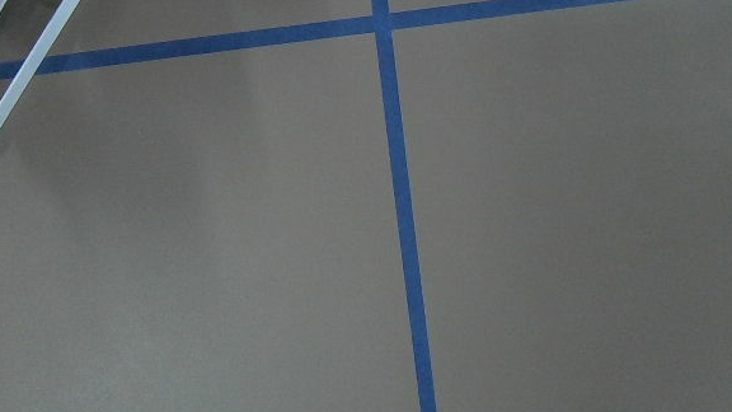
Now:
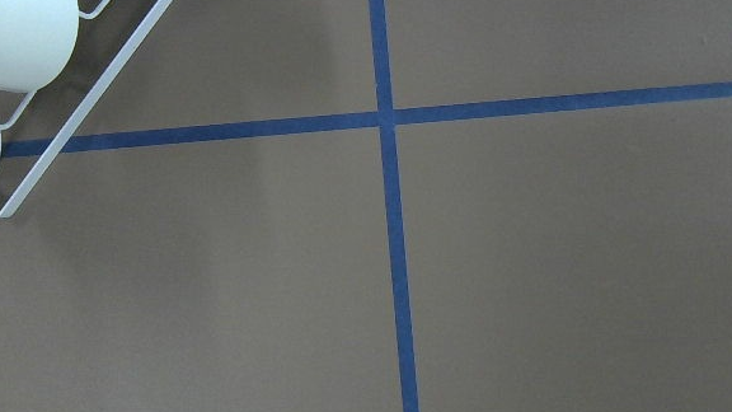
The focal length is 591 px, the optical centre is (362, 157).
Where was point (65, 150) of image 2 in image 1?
[40, 71]
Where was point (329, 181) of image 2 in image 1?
[324, 93]
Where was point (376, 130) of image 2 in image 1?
[372, 36]
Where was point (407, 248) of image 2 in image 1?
[409, 161]
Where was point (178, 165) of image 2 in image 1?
[162, 83]
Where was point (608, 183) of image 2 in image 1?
[619, 84]
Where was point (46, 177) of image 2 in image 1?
[22, 101]
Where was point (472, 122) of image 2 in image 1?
[474, 24]
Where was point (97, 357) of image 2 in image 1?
[93, 286]
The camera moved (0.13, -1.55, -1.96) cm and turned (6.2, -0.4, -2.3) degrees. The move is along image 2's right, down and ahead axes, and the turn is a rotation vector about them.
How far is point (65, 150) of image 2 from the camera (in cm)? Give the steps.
In image 1: (40, 71)
Lens distortion: small
Corrected for the turn = (40, 71) rotated by (-6.2, 0.4, 2.3) degrees = (51, 123)
Parallax in y = 123 − 150 = -27 px
Pixels from centre = 123 − 157 = -34 px
Depth = (focal length × move down − pixels from centre × move ahead) / parallax = (591 × (-1.55) − (-34) × (-1.96)) / (-27) = (-916.05 − 66.64) / (-27) = -982.69 / (-27) = 36.4 cm
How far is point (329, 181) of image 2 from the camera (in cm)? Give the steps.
In image 1: (324, 93)
Lens distortion: small
Corrected for the turn = (324, 93) rotated by (-6.2, 0.4, 2.3) degrees = (330, 156)
Parallax in y = 156 − 181 = -25 px
Pixels from centre = 156 − 157 = -1 px
Depth = (focal length × move down − pixels from centre × move ahead) / parallax = (591 × (-1.55) − (-1) × (-1.96)) / (-25) = (-916.05 − 1.96) / (-25) = -918.01 / (-25) = 36.7 cm
